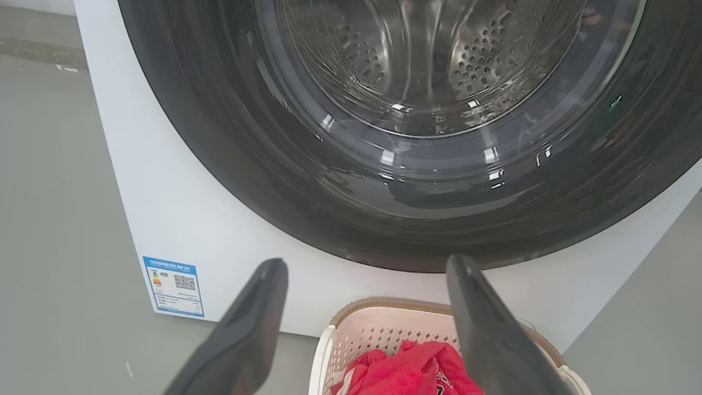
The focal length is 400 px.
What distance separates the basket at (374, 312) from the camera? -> 20.6 inches
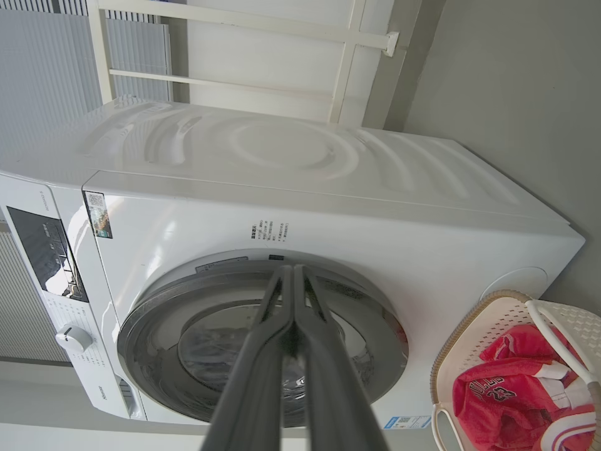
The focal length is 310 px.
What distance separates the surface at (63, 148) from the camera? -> 18.0 inches
